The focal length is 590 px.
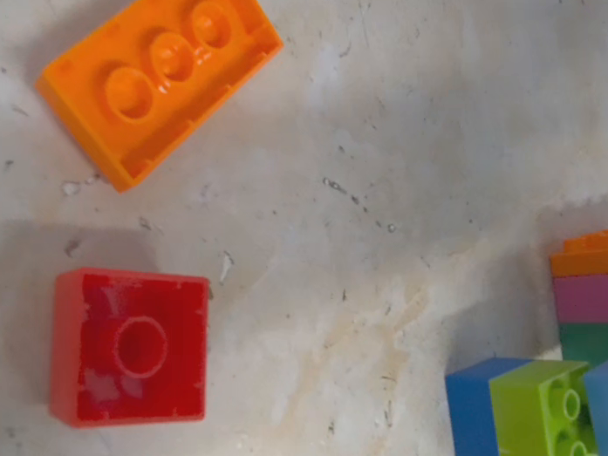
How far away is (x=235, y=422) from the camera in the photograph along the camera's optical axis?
16.2 cm

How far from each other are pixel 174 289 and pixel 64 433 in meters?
0.043

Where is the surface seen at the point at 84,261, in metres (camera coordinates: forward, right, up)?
(0.140, -0.055, -0.008)

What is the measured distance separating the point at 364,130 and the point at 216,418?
0.103 meters

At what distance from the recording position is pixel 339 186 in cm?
19.6

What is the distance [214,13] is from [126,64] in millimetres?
30

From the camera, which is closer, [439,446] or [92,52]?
[92,52]

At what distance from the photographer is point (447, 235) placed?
0.227m

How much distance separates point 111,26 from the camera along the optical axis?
13.7cm

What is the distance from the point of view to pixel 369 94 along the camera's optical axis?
0.209 m

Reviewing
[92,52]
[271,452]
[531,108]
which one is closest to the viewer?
[92,52]

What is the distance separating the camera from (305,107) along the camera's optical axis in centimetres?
19.0

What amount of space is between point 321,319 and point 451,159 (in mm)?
86

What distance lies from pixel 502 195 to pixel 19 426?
0.198 m

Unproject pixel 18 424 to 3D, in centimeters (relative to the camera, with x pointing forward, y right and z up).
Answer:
(12.7, -6.6, -4.3)

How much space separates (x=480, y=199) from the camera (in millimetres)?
241

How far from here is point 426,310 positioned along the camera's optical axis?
0.215m

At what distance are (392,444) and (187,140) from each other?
0.382 ft

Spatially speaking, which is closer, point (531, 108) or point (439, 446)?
point (439, 446)

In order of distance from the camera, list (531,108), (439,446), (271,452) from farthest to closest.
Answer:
(531,108), (439,446), (271,452)

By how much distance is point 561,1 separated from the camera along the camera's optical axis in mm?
293

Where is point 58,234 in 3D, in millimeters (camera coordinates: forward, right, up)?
(137, -60, -2)
